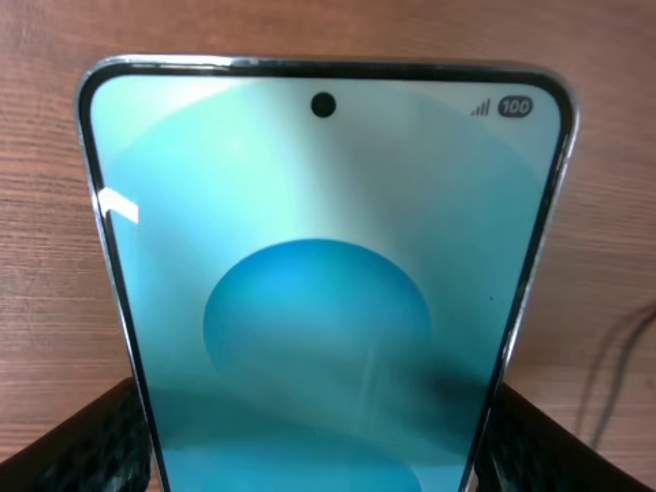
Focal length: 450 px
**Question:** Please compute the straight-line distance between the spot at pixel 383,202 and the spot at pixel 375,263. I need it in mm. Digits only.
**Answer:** 10

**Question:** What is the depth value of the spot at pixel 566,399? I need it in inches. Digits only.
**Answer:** 12.3

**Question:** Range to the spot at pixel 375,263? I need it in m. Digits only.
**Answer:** 0.073

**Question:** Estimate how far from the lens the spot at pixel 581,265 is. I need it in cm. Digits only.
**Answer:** 26.1

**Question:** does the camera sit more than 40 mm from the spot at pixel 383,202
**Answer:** yes

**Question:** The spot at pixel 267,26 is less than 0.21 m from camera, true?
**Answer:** yes

